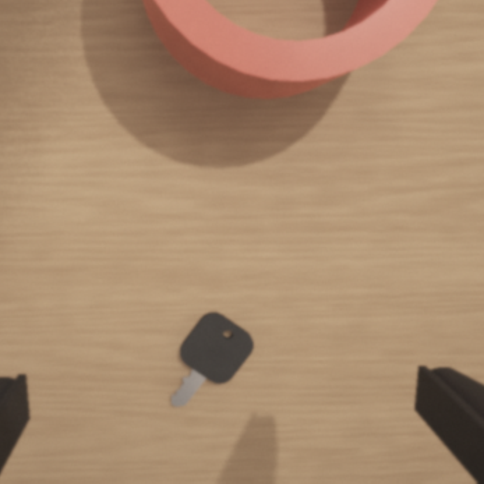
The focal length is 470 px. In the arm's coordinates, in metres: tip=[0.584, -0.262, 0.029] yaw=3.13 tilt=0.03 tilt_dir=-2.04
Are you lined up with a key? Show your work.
Key: at (212, 353)
Spot straight below the gripper: (204, 297)
Gap right in the picture ≈ 0.003 m
Gap up in the picture ≈ -0.024 m
Picture right, in the arm's axes = (cos(yaw), sin(yaw)) = (cos(3.13), sin(3.13)) = (-1.000, 0.012)
Picture up, in the arm's axes = (-sin(yaw), cos(yaw)) = (-0.012, -1.000)
Move = gap right · picture right + gap up · picture up = 0.003 · (-1.000, 0.012) + (-0.024) · (-0.012, -1.000) = (-0.003, 0.024) m
Target = tip + move = (0.584, -0.262) + (-0.003, 0.024) = (0.581, -0.238) m
Length of the move = √((-0.003)² + 0.024²) = 0.024 m
Lined up (within 0.02 m)? 0.024 ≥ 0.02, so no
